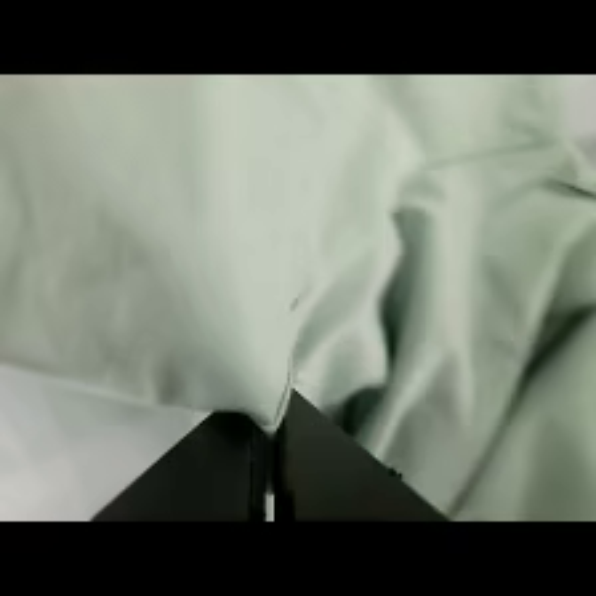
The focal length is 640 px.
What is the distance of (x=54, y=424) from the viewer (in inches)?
7.50

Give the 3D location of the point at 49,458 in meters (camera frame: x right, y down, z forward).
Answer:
(-0.070, 0.046, 0.195)

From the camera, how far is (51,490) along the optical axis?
200 millimetres

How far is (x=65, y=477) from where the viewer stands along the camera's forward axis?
200 millimetres

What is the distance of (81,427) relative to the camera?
195 millimetres

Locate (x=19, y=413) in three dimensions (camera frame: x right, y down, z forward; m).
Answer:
(-0.074, 0.030, 0.184)

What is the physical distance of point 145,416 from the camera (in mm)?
203

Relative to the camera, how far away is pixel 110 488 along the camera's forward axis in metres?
0.211

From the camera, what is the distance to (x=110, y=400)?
195 mm

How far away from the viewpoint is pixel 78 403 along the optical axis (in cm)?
19.1

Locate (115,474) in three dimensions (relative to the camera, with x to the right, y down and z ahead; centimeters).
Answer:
(-5.3, 5.5, 20.9)

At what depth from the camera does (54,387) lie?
0.186 meters
